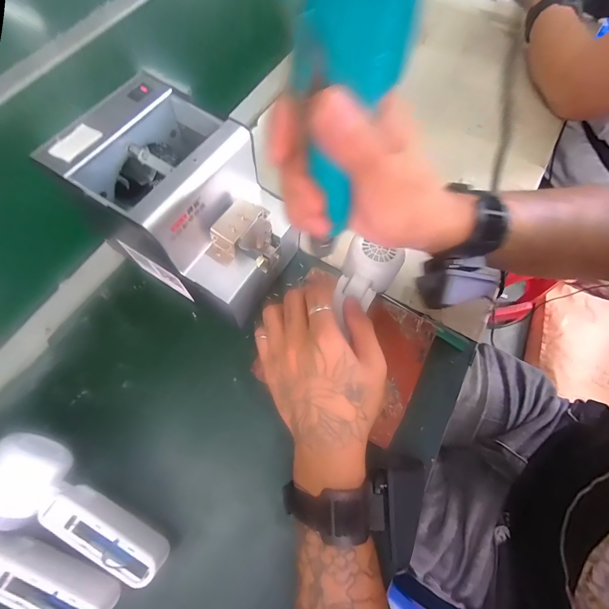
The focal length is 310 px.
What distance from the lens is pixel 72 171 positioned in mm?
236

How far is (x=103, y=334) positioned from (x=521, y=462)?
0.500 meters

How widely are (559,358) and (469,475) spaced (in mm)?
873

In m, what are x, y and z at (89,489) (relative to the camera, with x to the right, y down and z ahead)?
(-0.185, 0.159, 0.268)

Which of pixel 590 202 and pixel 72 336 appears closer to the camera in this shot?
pixel 590 202

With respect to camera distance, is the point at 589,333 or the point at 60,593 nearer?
the point at 60,593

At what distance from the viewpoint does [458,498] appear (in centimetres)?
38.9

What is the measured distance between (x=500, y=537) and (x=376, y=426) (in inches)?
9.52

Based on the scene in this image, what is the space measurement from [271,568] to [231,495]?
2.69 inches

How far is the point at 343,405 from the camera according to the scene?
234 millimetres

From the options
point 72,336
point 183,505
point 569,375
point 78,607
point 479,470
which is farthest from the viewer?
point 569,375

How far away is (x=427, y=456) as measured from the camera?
30.5 cm

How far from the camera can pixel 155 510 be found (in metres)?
0.279

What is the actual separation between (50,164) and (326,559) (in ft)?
1.150

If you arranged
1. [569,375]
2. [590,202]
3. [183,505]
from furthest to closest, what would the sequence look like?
1. [569,375]
2. [183,505]
3. [590,202]

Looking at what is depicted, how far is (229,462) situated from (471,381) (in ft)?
1.077

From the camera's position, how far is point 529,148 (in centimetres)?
46.2

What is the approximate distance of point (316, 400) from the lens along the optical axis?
23.6 centimetres

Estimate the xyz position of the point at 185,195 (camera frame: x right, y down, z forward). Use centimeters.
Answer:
(-9.1, -8.4, 23.8)

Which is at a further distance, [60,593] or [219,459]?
[219,459]

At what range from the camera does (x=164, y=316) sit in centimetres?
35.9

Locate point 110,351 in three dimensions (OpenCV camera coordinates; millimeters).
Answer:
(-208, 50, 332)

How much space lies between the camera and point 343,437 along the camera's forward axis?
0.235m
